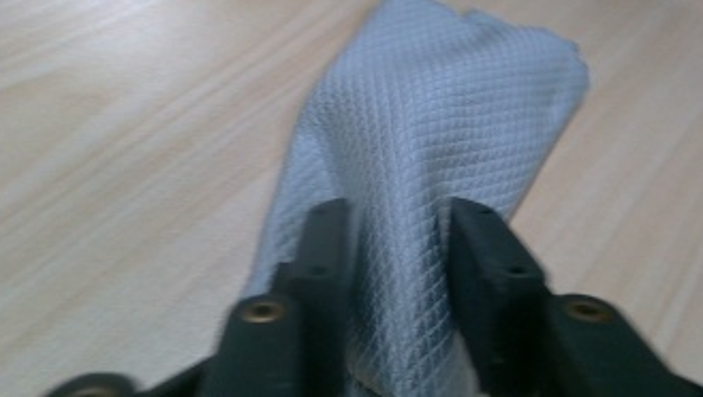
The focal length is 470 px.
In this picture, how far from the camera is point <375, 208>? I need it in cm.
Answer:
9.9
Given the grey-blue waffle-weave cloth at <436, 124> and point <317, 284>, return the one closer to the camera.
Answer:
point <317, 284>
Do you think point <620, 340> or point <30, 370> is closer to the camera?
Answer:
point <620, 340>
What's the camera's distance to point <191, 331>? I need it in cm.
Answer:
10.7
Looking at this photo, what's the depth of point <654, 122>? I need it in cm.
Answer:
15.7
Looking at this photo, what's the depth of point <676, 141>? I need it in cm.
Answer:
15.3
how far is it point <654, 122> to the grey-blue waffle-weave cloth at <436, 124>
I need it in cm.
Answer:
9.5
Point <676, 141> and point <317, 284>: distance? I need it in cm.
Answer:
14.3
